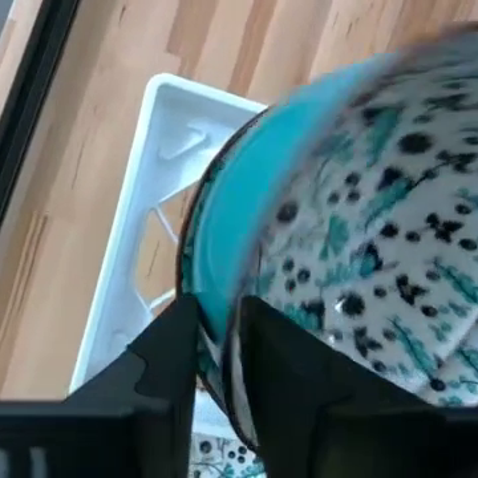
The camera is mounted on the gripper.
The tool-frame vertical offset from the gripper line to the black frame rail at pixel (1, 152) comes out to twelve millimetres up.
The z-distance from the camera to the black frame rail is three hundred three millimetres.
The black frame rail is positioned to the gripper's left.
